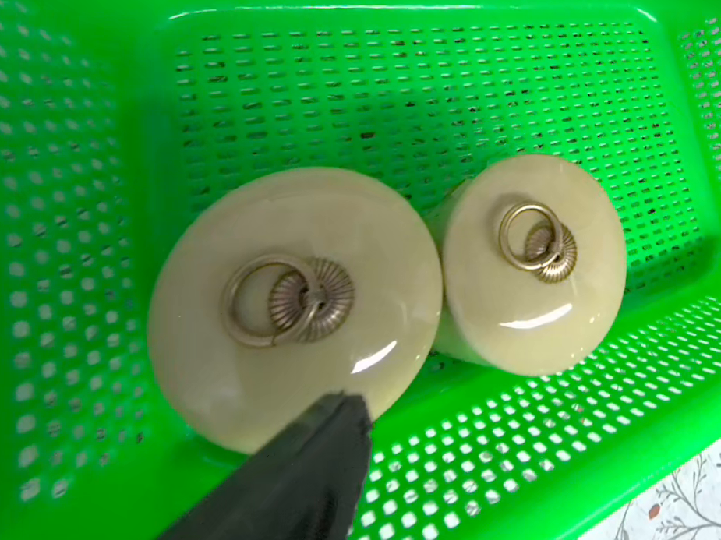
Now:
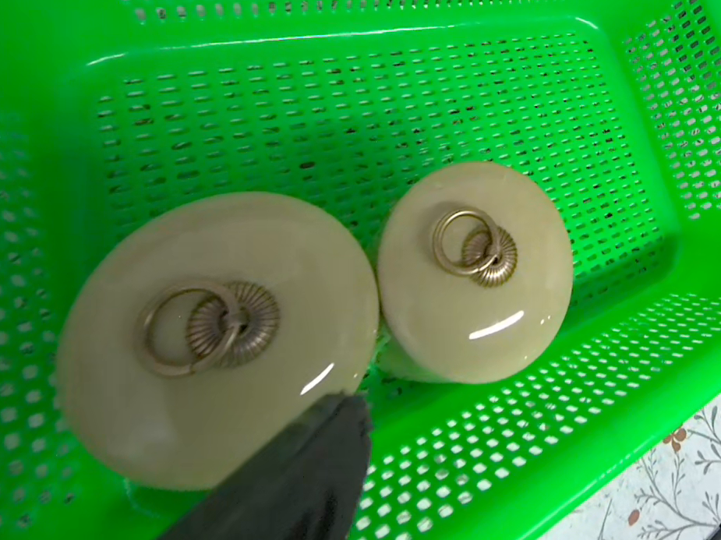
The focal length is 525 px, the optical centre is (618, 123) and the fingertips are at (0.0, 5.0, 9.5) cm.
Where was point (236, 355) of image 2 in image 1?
[313, 330]
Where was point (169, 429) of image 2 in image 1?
[239, 393]
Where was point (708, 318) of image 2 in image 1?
out of view
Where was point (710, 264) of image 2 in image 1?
out of view
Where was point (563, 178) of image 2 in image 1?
[610, 170]
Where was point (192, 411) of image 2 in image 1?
[264, 379]
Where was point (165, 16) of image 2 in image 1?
out of view
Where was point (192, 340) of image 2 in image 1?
[274, 313]
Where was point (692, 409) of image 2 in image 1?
out of view
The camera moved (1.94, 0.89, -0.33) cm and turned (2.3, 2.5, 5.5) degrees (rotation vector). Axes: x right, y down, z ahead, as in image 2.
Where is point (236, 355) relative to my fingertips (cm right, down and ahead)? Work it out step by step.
Match in image 1: (313, 330)
Lens distortion: small
Without the rotation = (313, 330) rotated by (-2.3, -2.5, -5.5) degrees = (299, 392)
Shift in x = 299 - 236 = 63 px
Pixels from centre = 299 - 618 = -319 px
Depth = (focal length * move right - pixels from centre * move ahead) / shift = (525 * 1.94 - (-319) * (-0.33)) / 63 = (1018.5 - 105.27) / 63 = 913.23 / 63 = 14.5 cm
Right of the camera ~ -10.5 cm
Down from the camera ~ 6.0 cm
From the fingertips = (right, down, depth) - fingertips = (-10.5, 6.0, 14.5) - (0.0, 5.0, 9.5) = (-10.5, 1.0, 5.0) cm
Between the fingers? no
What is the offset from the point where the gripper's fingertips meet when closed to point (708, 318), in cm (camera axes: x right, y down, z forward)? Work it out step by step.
Match in image 1: out of view, so can't triangulate
Estimated depth ~ 28.5 cm
Right of the camera ~ 4.9 cm
Down from the camera ~ 10.0 cm
From the fingertips = (right, down, depth) - fingertips = (4.9, 10.0, 28.5) - (0.0, 5.0, 9.5) = (4.9, 5.0, 19.0) cm
Between the fingers? no
